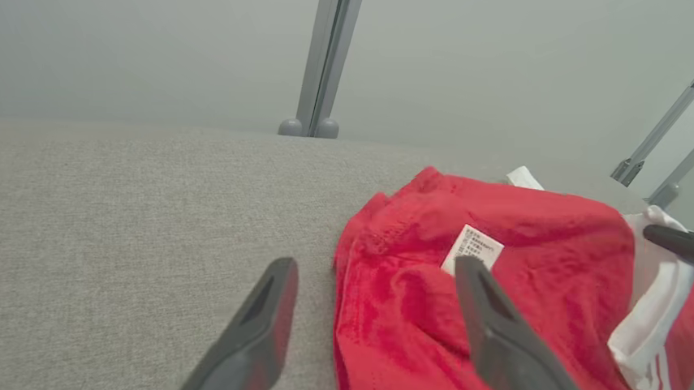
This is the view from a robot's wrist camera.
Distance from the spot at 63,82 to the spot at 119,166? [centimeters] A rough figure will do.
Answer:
roughly 34 centimeters
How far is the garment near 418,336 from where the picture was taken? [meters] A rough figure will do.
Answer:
Depth: 0.21 meters.
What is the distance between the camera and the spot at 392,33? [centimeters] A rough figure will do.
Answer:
Maybe 65 centimeters.
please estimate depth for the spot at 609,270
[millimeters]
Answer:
247 millimeters, roughly.
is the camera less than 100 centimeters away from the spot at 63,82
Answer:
yes
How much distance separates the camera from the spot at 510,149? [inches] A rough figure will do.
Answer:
Close to 37 inches.
